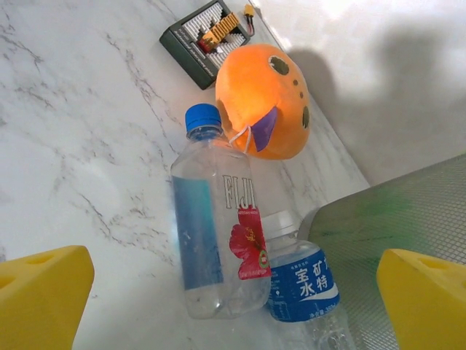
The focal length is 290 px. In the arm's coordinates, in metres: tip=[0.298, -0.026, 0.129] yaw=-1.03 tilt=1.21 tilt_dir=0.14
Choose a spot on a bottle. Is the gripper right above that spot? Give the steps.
Bottle: at (227, 273)
Where the gripper would land: (89, 291)
Error right in the picture ≈ 0.063 m
Error up in the picture ≈ 0.014 m
Picture right, in the arm's axes = (cos(yaw), sin(yaw)) = (cos(-1.03), sin(-1.03)) = (0.515, -0.857)
Picture up, in the arm's axes = (-sin(yaw), cos(yaw)) = (0.857, 0.515)
Move = error right × picture right + error up × picture up = 0.063 × (0.515, -0.857) + 0.014 × (0.857, 0.515) = (0.044, -0.047) m
New position = tip + move = (0.298, -0.026) + (0.044, -0.047) = (0.342, -0.073) m
Length of the move = √(0.044² + (-0.047)²) = 0.064 m
Lined up (within 0.02 m)? 0.064 ≥ 0.02, so no
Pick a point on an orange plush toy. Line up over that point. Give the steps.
Orange plush toy: at (261, 89)
Where the gripper would land: (89, 291)
Error right in the picture ≈ 0.070 m
Error up in the picture ≈ 0.163 m
Picture right, in the arm's axes = (cos(yaw), sin(yaw)) = (cos(-1.03), sin(-1.03)) = (0.515, -0.857)
Picture up, in the arm's axes = (-sin(yaw), cos(yaw)) = (0.857, 0.515)
Move = error right × picture right + error up × picture up = 0.070 × (0.515, -0.857) + 0.163 × (0.857, 0.515) = (0.176, 0.024) m
New position = tip + move = (0.298, -0.026) + (0.176, 0.024) = (0.474, -0.002) m
Length of the move = √(0.176² + 0.024²) = 0.178 m
Lined up to begin with (within 0.02 m)? 0.178 ≥ 0.02, so no
